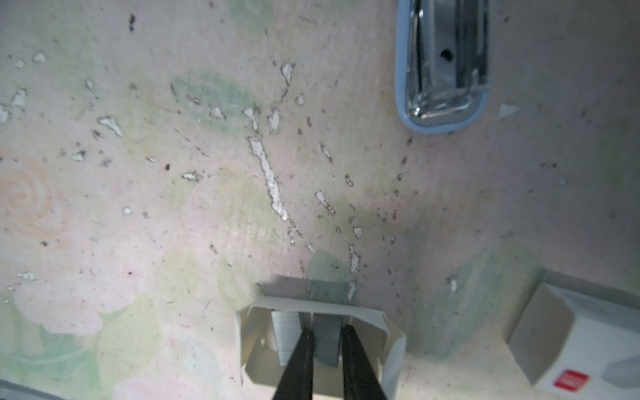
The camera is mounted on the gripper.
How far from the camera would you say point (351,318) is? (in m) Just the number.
0.097

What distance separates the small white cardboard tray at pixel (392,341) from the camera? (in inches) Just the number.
3.4

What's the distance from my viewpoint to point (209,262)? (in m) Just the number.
0.101

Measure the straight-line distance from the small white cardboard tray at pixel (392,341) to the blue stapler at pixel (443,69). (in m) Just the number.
0.088

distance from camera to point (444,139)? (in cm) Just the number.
8.1

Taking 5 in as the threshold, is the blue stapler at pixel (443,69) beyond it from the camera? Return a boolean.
False

